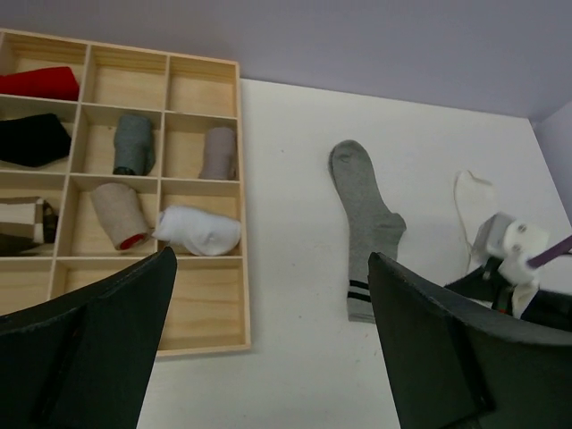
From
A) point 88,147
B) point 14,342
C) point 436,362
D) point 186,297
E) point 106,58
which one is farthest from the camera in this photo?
point 106,58

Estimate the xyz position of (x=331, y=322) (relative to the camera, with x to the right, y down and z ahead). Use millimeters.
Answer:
(67, 152, 505)

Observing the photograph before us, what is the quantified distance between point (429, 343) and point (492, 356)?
0.027m

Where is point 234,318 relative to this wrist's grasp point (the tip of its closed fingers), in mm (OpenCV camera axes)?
(-61, 118, 318)

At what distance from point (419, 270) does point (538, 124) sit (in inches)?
21.71

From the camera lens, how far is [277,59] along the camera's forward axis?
592mm

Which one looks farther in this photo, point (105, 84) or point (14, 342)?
point (105, 84)

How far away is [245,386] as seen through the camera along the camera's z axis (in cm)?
44.4

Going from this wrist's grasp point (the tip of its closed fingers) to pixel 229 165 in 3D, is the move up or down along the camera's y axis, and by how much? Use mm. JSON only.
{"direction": "up", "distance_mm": 92}

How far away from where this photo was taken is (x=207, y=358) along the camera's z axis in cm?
44.4

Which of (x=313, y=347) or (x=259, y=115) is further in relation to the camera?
(x=259, y=115)

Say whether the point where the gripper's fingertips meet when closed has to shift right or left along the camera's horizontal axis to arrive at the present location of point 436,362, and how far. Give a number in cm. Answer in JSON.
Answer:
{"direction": "right", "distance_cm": 4.2}

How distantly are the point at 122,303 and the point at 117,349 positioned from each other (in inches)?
0.50

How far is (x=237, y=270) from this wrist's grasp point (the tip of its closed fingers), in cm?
35.2

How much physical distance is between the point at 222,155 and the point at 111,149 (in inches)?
6.46

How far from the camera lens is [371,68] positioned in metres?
0.626

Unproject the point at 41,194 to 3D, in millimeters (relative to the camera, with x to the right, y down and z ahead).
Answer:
(-317, -29, 451)

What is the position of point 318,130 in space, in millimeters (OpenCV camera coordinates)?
(61, -154, 626)

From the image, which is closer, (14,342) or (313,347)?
(14,342)

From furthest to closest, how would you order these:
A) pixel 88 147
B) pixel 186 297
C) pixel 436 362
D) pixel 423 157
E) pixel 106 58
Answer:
pixel 423 157
pixel 106 58
pixel 88 147
pixel 186 297
pixel 436 362

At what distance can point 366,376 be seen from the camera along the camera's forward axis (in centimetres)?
49.0

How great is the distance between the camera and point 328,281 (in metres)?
0.527

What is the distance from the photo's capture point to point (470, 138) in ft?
2.381

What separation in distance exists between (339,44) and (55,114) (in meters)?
0.436

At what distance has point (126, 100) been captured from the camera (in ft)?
1.782

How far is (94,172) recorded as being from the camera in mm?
488

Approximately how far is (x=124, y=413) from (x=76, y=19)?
0.581 meters
